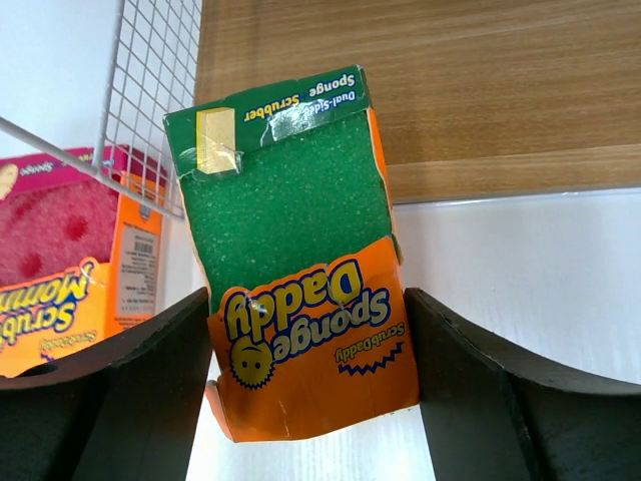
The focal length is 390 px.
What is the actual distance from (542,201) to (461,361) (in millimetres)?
153

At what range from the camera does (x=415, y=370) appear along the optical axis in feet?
0.411

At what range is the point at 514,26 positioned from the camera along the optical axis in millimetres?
221

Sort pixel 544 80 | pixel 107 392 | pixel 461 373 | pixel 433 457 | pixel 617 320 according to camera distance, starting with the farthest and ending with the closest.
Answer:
1. pixel 544 80
2. pixel 617 320
3. pixel 433 457
4. pixel 461 373
5. pixel 107 392

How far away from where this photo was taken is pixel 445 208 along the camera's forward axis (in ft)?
0.722

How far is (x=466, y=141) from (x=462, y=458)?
166mm

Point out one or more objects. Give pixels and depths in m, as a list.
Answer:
- shelf (452, 90): 0.221 m

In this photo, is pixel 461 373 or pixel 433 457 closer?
pixel 461 373

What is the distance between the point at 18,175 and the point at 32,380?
0.765 ft

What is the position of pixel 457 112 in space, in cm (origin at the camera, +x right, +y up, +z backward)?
(7.6, 7.3, -21.7)

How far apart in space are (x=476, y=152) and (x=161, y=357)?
0.606 ft

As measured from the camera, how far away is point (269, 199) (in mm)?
129

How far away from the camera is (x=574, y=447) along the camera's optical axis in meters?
0.055

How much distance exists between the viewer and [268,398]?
12.3 cm

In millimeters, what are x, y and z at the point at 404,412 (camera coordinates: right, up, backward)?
(43, -87, -202)

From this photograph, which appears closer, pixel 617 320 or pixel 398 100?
pixel 617 320

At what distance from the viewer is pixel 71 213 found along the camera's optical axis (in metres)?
0.227

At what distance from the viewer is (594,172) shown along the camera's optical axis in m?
0.195
